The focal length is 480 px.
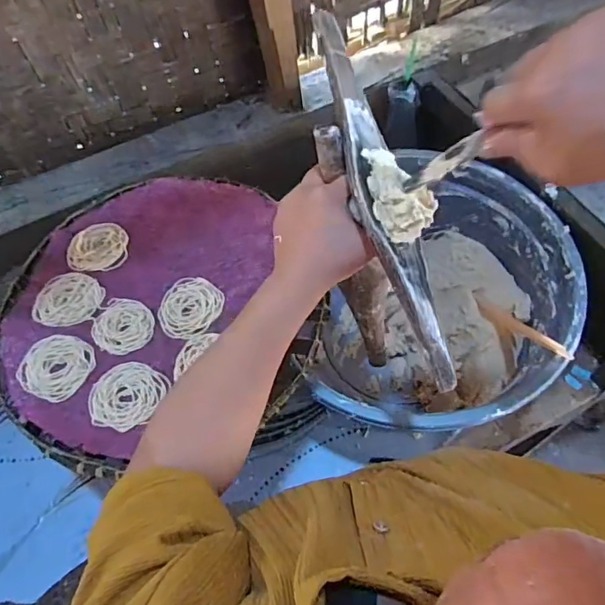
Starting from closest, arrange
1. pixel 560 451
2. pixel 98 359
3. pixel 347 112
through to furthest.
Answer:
pixel 347 112
pixel 98 359
pixel 560 451

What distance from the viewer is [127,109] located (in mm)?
861

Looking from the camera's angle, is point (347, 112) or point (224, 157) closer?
point (347, 112)

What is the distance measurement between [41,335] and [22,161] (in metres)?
0.435

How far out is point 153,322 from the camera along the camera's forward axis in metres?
0.565

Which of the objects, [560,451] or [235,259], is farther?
[560,451]

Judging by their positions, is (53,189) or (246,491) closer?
(246,491)

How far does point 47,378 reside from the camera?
0.535 metres

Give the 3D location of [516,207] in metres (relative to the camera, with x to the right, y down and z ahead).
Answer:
(0.302, -0.133, 0.669)

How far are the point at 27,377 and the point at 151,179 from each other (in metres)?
0.302

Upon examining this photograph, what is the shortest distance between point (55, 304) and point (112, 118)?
0.428 meters

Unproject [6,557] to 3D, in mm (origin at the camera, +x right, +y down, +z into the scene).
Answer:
(-397, 344, 645)

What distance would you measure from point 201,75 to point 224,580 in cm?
82.9

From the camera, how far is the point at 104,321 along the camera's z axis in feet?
1.867

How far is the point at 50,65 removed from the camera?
74.5cm

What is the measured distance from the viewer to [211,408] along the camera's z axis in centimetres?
37.7

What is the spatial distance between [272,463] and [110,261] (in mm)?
349

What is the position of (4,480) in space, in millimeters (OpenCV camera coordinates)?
(-432, 259, 702)

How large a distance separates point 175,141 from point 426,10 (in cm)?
56.8

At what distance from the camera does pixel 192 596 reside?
0.774 feet

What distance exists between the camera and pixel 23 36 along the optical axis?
697 mm

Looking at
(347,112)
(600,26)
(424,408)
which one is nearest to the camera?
(600,26)

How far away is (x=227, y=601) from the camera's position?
0.250 meters
